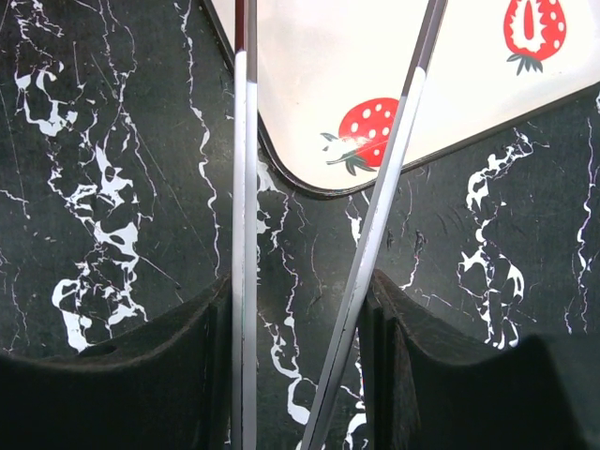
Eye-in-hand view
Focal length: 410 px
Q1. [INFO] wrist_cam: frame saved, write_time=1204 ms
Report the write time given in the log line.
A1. The write time is 1204 ms.

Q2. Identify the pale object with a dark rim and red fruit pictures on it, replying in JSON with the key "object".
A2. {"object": "tray"}

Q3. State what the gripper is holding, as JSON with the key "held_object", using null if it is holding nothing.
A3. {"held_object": null}

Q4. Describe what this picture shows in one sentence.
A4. A gripper with two long, thin fingers reaches over a black surface with white marble-like veining, toward a white tray printed with red strawberries.

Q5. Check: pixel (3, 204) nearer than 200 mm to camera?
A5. No

